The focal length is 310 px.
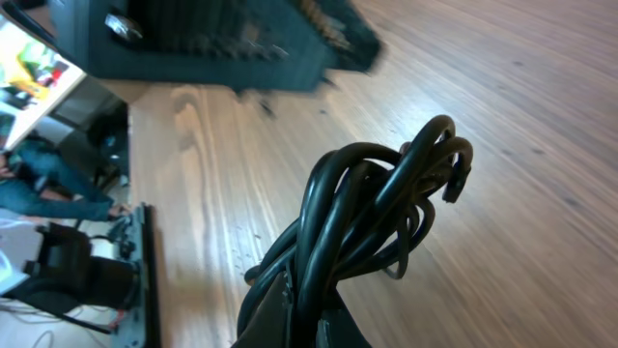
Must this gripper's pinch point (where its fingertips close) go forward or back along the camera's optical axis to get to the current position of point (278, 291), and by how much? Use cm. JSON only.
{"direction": "back", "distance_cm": 1.7}

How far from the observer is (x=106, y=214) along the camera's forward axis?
2063mm

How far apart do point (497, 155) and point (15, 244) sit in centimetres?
49.4

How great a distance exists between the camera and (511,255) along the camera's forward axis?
0.253m

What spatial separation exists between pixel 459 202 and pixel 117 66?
28.7 centimetres

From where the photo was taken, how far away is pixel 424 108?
35.6cm

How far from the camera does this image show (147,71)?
0.101m

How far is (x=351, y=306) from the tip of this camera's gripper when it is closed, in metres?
0.232

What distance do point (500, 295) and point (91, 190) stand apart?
2438 millimetres

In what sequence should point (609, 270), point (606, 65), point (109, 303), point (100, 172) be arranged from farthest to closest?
point (100, 172) → point (109, 303) → point (606, 65) → point (609, 270)

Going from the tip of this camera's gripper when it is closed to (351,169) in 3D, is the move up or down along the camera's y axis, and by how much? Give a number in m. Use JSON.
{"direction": "up", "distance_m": 0.036}

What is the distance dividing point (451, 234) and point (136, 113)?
76.7 cm

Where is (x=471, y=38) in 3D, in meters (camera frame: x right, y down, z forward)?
(0.195, -0.158, 0.364)

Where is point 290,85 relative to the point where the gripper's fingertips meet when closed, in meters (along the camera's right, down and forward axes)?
(-0.005, -0.062, 0.002)

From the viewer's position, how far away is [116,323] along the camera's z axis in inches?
16.17

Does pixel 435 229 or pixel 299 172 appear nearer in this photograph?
pixel 435 229

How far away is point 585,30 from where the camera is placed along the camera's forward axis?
11.87 inches

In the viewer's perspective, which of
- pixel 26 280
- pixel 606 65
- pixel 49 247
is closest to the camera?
pixel 606 65

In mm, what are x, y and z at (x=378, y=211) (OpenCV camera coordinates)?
(23, 12, 98)

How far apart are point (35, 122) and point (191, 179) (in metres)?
1.876

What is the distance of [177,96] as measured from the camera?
2.286 feet

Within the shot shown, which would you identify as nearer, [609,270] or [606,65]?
[609,270]

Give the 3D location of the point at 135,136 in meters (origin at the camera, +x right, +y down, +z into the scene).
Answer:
(-0.393, -0.084, 0.719)

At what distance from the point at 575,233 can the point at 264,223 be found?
31.0cm

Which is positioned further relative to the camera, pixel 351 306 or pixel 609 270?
pixel 351 306

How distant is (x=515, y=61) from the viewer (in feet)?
1.064

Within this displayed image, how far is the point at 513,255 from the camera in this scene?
253mm
